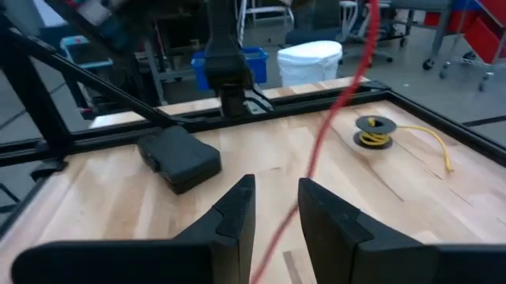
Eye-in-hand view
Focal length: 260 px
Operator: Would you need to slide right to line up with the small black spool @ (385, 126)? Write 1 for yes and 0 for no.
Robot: 1
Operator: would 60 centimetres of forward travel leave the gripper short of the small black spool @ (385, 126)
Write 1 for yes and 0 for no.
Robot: 0
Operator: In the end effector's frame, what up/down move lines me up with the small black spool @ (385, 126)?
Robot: 7.3 centimetres down
